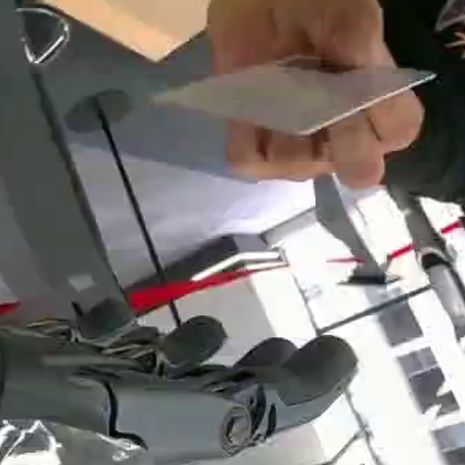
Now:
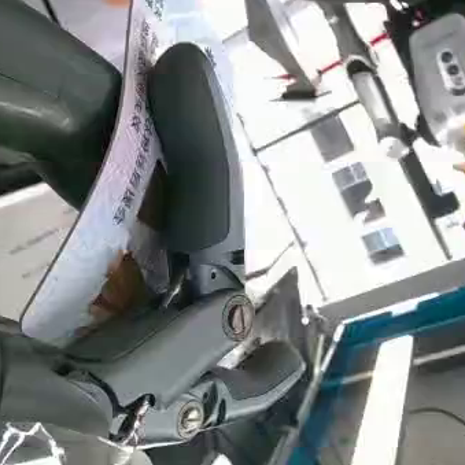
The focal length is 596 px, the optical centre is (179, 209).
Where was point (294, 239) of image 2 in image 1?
[358, 428]
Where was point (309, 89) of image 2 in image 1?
[377, 275]
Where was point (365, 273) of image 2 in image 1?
out of view
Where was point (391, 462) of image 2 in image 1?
out of view
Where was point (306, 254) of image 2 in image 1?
[372, 447]
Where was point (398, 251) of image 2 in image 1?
out of view
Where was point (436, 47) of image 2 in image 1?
out of view
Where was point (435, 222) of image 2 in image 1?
out of view
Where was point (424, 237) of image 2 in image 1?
out of view
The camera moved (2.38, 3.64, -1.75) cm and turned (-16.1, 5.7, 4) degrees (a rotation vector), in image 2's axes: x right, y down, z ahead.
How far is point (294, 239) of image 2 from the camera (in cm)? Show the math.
In image 1: (358, 428)
Lens distortion: small
Corrected for the turn = (358, 428) rotated by (16.1, -5.7, -4) degrees = (295, 239)
Disparity in x = 295 - 294 = 1 px, too small to triangulate
Depth by eye ≈ 601.1 cm
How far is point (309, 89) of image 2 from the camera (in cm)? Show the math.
In image 1: (377, 275)
Lens distortion: small
Corrected for the turn = (377, 275) rotated by (16.1, -5.7, -4) degrees = (313, 95)
Disparity in y = 95 - 89 = 6 px, too small to triangulate
Depth by eye ≈ 366.7 cm
